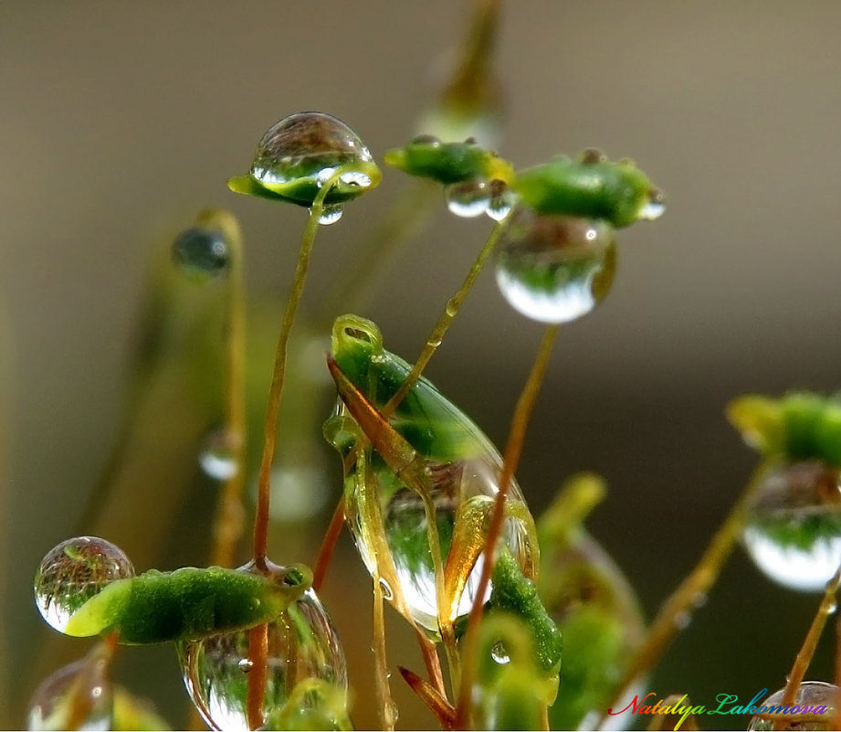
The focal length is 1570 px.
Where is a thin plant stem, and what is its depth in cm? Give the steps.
Location: (269, 450)
Edge pixels: (251, 725), (338, 167)
Size in pixels = √((338 - 251)² + (725 - 167)²) = 565 px
Real size ≈ 1.1 cm
Depth = focal length · real size / size in pixels = 1570 · 1.1 / 565 = 3.1 cm
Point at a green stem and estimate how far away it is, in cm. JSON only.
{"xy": [500, 516], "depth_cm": 2.9}
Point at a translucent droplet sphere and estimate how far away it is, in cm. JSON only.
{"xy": [455, 536], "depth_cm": 3.0}
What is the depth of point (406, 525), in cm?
3.0
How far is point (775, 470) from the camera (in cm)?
3.1
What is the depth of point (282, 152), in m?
0.032
